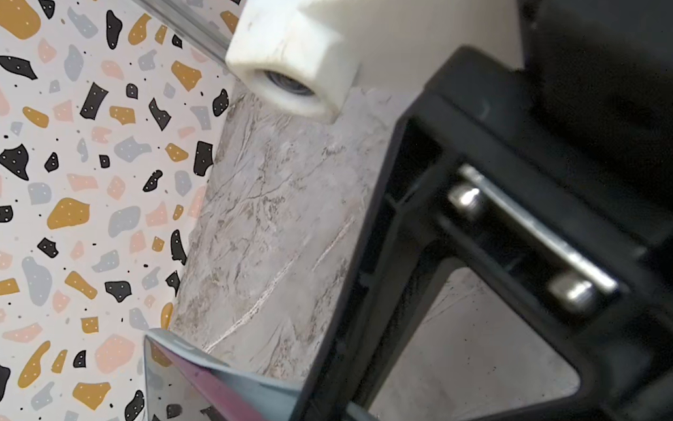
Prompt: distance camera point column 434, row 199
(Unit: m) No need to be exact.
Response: ~0.09 metres

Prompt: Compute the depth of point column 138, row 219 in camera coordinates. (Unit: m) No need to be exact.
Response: ~0.64 metres

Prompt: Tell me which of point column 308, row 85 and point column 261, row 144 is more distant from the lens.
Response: point column 261, row 144

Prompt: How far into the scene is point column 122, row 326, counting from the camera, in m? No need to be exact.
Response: ~0.61 metres

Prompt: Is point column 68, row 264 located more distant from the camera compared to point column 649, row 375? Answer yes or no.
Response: yes

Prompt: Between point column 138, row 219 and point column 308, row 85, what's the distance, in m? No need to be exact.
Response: ~0.60 metres

